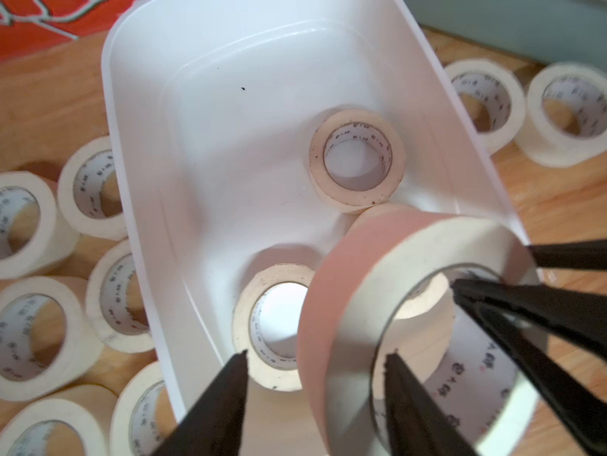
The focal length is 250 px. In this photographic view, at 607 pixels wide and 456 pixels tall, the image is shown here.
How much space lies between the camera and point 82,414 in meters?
0.262

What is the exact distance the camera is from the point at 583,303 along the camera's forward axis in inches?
3.24

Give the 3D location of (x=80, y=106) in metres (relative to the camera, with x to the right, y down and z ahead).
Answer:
(-0.314, -0.160, 0.366)

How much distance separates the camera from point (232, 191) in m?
0.328

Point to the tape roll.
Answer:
(338, 283)

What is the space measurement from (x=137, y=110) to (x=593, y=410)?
0.405 meters

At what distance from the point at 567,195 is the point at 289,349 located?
381mm

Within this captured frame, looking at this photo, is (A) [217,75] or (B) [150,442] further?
(A) [217,75]

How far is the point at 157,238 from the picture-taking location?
254mm

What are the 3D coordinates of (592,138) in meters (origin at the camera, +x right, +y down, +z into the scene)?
(0.341, -0.099, 0.286)

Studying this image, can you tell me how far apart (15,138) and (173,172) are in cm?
24.0

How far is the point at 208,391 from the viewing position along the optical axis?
0.253 feet

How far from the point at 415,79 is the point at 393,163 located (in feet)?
0.300

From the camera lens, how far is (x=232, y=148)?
0.339 meters

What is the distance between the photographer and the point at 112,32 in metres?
0.277

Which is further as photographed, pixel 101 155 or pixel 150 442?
pixel 101 155

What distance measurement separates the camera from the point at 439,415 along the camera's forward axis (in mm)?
68

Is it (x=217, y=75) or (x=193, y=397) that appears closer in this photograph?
(x=193, y=397)

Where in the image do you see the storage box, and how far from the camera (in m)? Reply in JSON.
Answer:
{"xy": [220, 119], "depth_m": 0.347}
